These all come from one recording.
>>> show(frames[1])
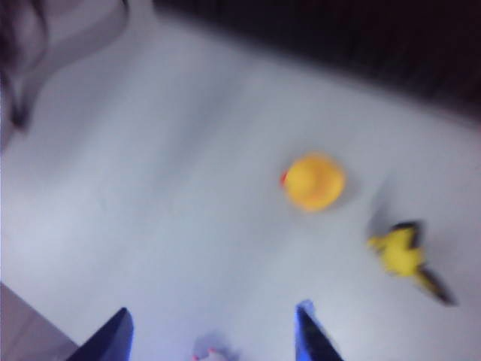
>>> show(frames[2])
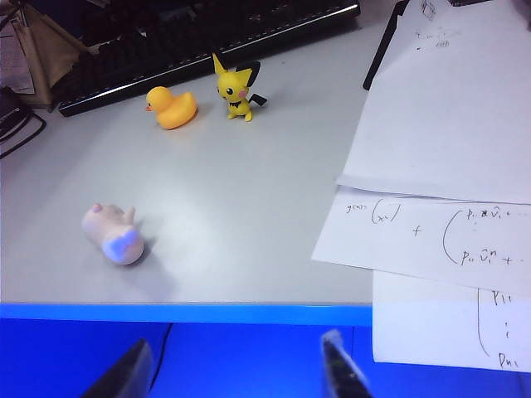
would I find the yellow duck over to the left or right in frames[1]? right
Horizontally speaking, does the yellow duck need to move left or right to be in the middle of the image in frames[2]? right
